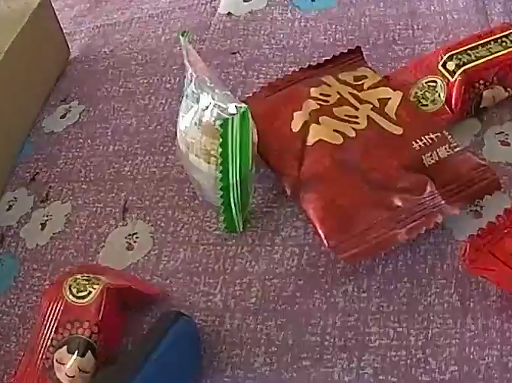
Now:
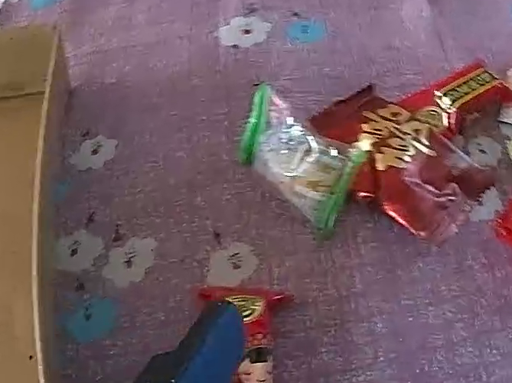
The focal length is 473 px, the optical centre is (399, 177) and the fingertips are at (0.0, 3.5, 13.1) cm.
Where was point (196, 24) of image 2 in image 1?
out of view
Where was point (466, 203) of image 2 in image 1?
[439, 209]
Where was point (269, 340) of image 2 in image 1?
[95, 334]
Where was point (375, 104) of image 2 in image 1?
[344, 70]
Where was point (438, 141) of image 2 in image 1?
[424, 118]
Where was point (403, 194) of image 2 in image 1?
[325, 179]
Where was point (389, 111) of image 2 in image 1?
[354, 75]
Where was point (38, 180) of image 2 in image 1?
out of view
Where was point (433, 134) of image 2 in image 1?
[415, 108]
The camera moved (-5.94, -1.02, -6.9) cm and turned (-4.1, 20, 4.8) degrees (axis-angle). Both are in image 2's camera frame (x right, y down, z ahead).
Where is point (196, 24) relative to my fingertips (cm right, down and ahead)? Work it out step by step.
Match in image 1: out of view, so can't triangulate
Estimated depth ≈ 21.8 cm
Right of the camera ≈ -10.4 cm
Down from the camera ≈ -7.9 cm
From the fingertips = (right, down, depth) − fingertips = (-10.4, -7.9, 21.8) − (0.0, 3.5, 13.1) = (-10.4, -11.4, 8.7) cm
Between the fingers? no
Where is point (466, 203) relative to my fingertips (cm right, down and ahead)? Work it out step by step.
Match in image 1: (439, 209)
Lens distortion: small
With the camera's turn undone = (439, 209) rotated by (4.1, -20, -4.8) degrees = (272, 179)
Disparity in x = 272 − 466 = -194 px
Pixels from centre = 272 − 399 = -127 px
Depth = (focal length × move right − pixels from centre × move ahead) ÷ disparity = (473 × (-5.94) − (-127) × (-6.9)) ÷ (-194) = (-2809.62 − 876.3) ÷ (-194) = -3685.92 ÷ (-194) = 19.0 cm
Right of the camera = (x − centre x) × depth ÷ focal length = (466 − 399) × 19.0 ÷ 473 = 2.7 cm
Down from the camera = (y − centre y) × depth ÷ focal length = (203 − 177) × 19.0 ÷ 473 = 1.0 cm
From the fingertips = (right, down, depth) − fingertips = (2.7, 1.0, 19.0) − (0.0, 3.5, 13.1) = (2.7, -2.5, 5.9) cm
Between the fingers? no
